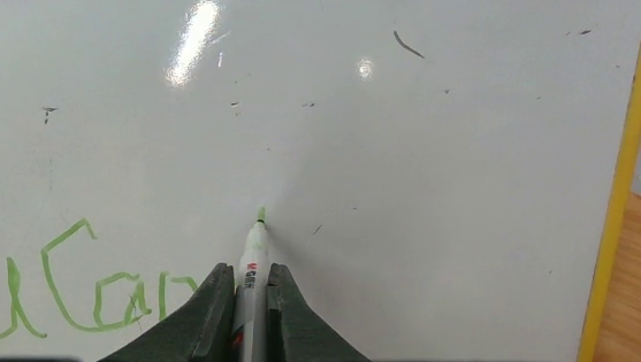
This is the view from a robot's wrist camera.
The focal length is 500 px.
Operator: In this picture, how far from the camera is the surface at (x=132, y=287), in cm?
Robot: About 20.1cm.
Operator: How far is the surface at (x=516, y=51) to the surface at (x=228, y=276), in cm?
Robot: 12.2cm or so.
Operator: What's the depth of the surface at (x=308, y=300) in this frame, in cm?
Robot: It's 20.5cm away.
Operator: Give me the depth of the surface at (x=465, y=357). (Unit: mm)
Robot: Estimated at 210mm.
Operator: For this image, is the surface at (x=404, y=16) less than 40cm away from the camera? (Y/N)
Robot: Y
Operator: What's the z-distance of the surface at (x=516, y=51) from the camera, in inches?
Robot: Looks like 6.9in.
